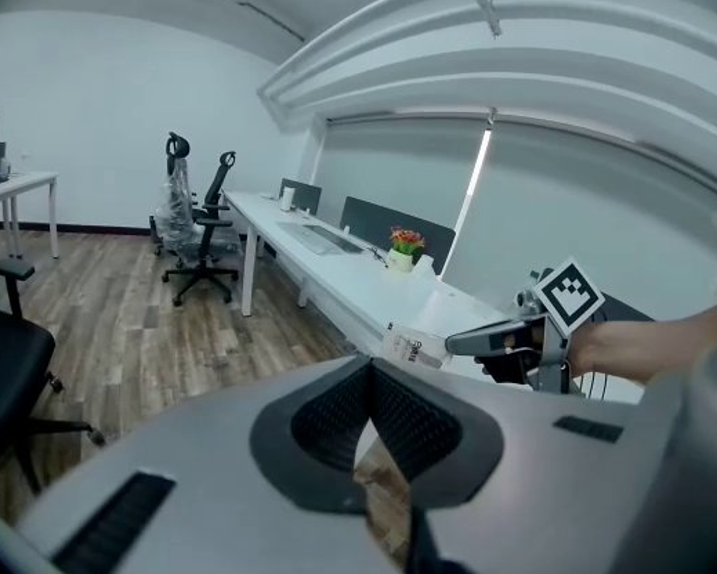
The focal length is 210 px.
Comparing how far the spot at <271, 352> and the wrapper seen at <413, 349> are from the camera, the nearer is the wrapper seen at <413, 349>.
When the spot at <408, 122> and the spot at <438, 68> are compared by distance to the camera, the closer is the spot at <438, 68>.
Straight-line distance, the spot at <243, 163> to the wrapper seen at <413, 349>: 116 in.
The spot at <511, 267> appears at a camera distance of 38 in.
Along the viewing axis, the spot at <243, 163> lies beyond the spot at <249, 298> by 30 in.
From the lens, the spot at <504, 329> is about 8 in away.
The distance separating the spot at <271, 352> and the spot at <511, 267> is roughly 58 in.
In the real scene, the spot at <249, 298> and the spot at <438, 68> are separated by 78 in, point to point.
